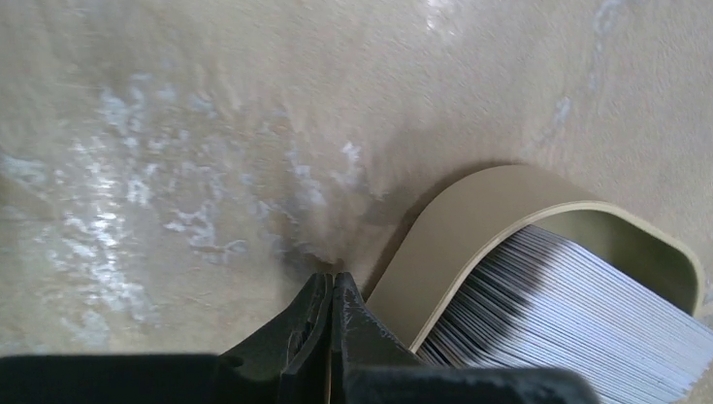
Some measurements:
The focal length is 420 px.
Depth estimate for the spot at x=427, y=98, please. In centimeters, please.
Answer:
14 cm.
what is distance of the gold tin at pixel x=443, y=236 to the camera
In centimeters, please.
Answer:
14 cm.
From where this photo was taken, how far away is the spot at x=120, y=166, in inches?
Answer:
5 in.
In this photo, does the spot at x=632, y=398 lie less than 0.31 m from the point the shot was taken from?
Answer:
Yes.
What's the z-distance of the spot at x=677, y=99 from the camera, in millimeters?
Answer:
158 mm.
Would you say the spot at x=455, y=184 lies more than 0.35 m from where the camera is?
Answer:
No.
